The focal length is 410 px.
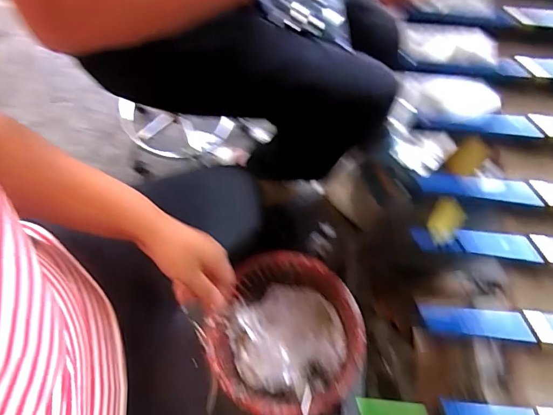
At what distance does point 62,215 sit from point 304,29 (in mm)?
437

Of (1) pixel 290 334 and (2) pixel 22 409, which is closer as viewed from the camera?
(2) pixel 22 409

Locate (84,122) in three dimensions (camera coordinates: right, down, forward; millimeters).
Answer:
(-576, -252, 1172)

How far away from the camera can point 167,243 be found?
0.407m

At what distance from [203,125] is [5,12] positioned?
30.99 inches

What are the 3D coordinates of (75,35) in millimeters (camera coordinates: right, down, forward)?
(-183, -156, 353)

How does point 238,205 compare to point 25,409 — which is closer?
point 25,409

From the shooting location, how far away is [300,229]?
3.505 ft

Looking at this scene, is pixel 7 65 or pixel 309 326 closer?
pixel 309 326

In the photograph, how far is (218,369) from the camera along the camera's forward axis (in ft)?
2.502

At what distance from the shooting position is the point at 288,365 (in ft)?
2.599

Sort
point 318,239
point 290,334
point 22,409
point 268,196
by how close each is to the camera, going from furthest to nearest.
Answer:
1. point 318,239
2. point 268,196
3. point 290,334
4. point 22,409

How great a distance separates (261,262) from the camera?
82.8 cm

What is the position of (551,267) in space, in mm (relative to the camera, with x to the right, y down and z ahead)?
(168, 37, 276)

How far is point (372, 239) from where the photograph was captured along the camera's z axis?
2.758 ft

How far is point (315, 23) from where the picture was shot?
24.08 inches

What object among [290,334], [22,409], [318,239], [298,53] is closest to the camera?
[22,409]

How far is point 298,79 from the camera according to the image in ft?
1.897

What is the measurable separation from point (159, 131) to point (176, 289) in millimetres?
679

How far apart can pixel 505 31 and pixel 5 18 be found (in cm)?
145.2

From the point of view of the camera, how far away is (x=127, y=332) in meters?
0.489

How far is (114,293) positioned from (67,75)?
958 millimetres

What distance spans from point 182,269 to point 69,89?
1007mm
